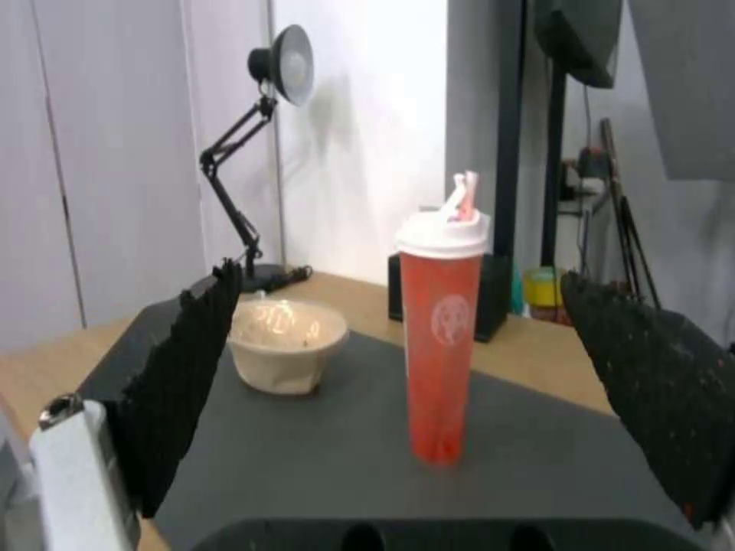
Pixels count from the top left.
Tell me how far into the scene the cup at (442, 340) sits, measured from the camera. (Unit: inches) 13.7in
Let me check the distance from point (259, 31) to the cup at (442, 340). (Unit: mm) 967mm
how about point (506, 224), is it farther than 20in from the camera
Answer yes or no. Yes
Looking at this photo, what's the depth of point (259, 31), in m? 1.039m
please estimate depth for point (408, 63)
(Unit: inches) 31.8in
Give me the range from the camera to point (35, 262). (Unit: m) 0.950m
